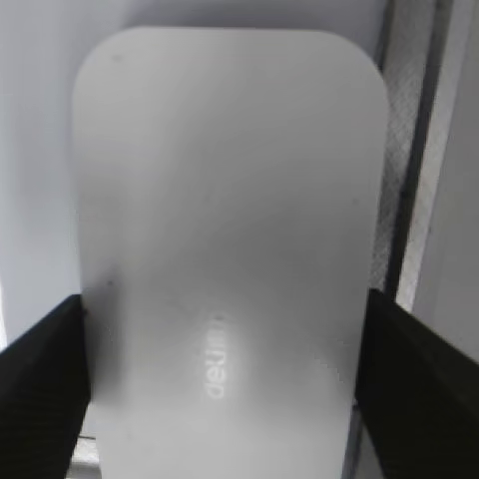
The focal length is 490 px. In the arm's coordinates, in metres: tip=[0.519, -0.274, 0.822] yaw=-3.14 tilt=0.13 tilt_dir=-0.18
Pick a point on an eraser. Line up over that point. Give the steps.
Eraser: at (225, 249)
Spot straight below the gripper: (221, 324)
Gap right in the image ≈ 0.002 m
Gap up in the image ≈ 0.027 m
Image right, in the arm's axes = (cos(yaw), sin(yaw)) = (cos(-3.14), sin(-3.14)) = (-1.000, -0.002)
Image up, in the arm's axes = (-sin(yaw), cos(yaw)) = (0.002, -1.000)
Move = gap right × image right + gap up × image up = 0.002 × (-1.000, -0.002) + 0.027 × (0.002, -1.000) = (-0.002, -0.027) m
Goal = tip + move = (0.519, -0.274) + (-0.002, -0.027) = (0.517, -0.301) m
Distance to move = √((-0.002)² + (-0.027)²) = 0.027 m
Lined up already (within 0.02 m)? 0.027 ≥ 0.02, so no
